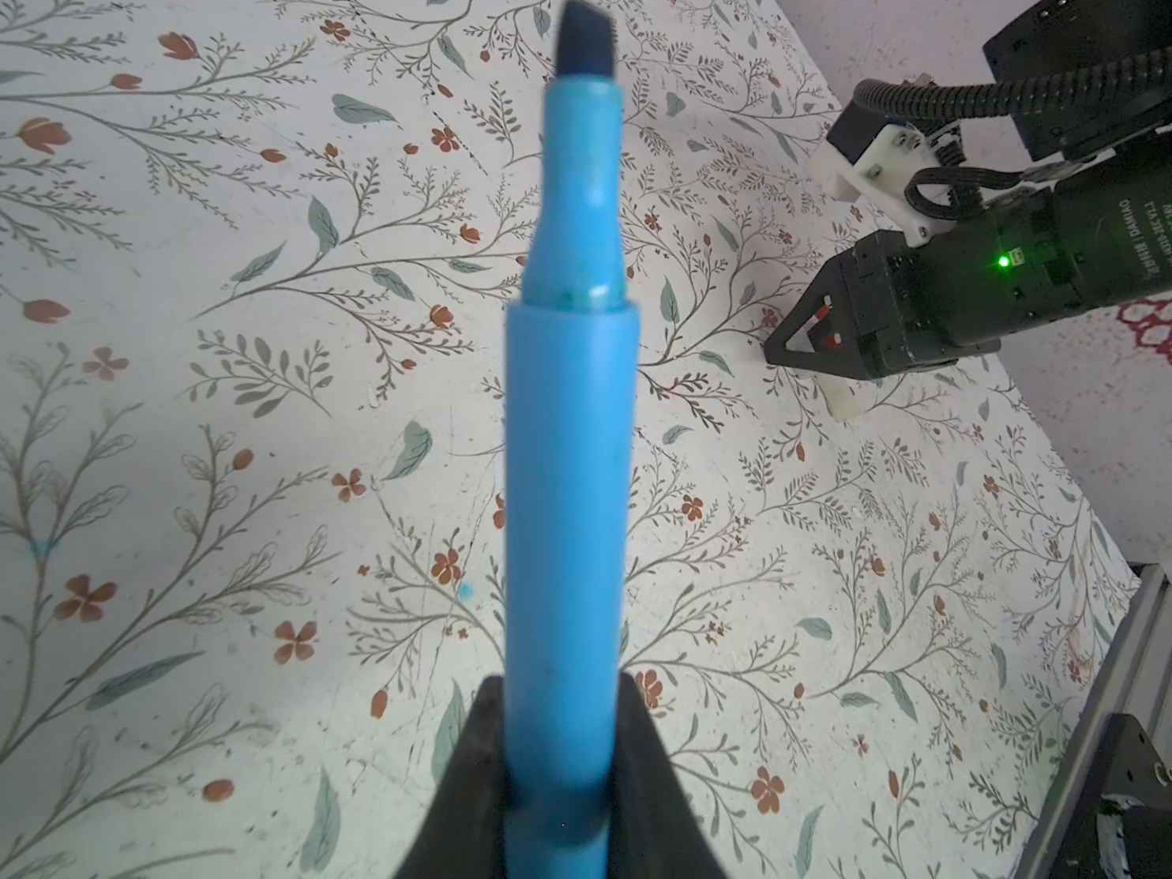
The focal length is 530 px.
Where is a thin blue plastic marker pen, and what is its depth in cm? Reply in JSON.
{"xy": [572, 324], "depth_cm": 5.4}
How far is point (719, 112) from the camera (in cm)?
45.6
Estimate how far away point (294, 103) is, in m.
0.267
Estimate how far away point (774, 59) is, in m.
0.549
